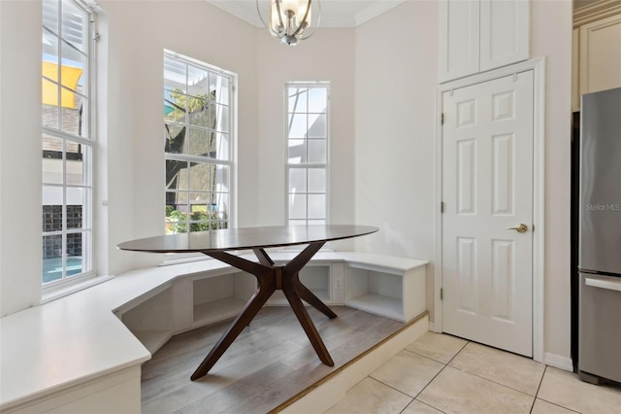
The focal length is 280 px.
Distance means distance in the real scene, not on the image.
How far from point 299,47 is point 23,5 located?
2382 millimetres

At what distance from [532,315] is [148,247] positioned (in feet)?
8.97

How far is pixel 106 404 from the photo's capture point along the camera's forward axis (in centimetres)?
104

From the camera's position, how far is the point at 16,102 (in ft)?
5.00

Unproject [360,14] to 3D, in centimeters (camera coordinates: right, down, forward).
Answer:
(57, -218, 314)

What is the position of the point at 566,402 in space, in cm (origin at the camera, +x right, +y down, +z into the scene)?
(156, 119, 169)

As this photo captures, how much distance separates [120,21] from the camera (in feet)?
7.65

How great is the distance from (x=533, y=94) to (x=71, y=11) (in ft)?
11.7

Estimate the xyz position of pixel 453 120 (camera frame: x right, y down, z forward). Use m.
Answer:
(1.31, -0.79, 2.54)

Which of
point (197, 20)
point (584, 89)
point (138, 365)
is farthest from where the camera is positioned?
point (197, 20)

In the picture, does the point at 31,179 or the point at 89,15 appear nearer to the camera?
the point at 31,179

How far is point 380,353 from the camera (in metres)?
2.14

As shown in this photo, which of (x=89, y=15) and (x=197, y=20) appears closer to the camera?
(x=89, y=15)

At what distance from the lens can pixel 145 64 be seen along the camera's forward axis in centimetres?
253

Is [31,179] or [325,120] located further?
[325,120]

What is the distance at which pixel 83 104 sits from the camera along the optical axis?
216 centimetres

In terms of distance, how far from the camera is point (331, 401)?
1.70 meters

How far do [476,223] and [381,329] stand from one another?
124cm

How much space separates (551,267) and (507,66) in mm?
1612

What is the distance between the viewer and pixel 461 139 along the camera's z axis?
2.50 meters

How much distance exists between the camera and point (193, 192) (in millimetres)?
2939

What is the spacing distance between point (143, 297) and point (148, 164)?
1252 mm

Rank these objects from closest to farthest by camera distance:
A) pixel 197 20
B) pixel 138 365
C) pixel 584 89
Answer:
pixel 138 365 < pixel 584 89 < pixel 197 20
